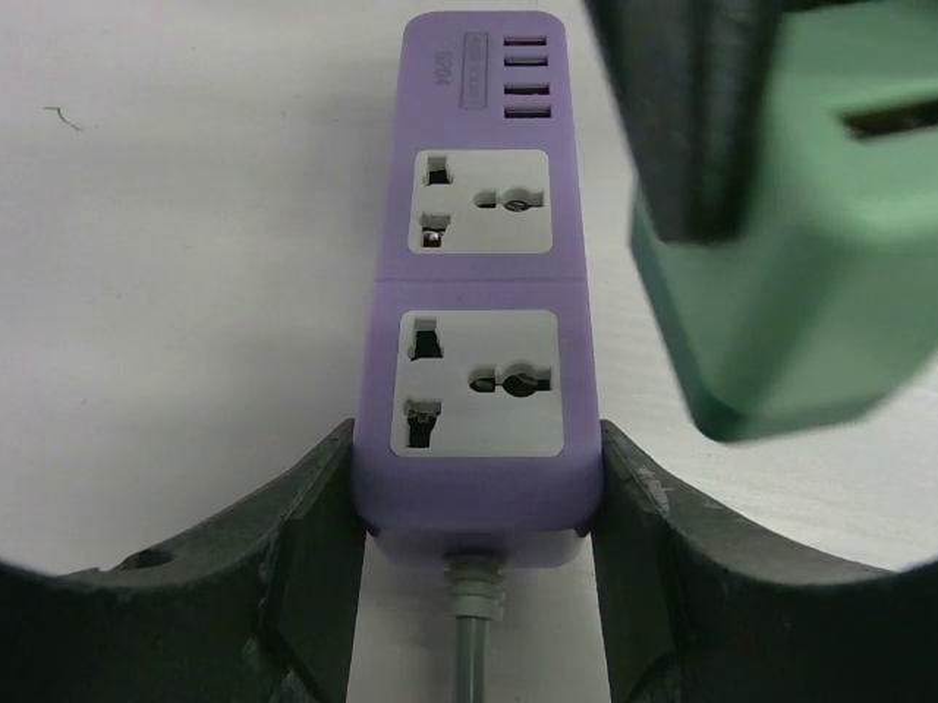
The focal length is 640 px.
If a cloth is pulled across the picture starting from the right edge, which gets covered first: the teal plug near (x=925, y=183) or the purple power strip near (x=507, y=504)? -> the teal plug
With the camera turned upside down around its lens axis, which side of the purple power strip near (x=507, y=504) would the teal plug near (x=925, y=183) be on, right or left? -> left
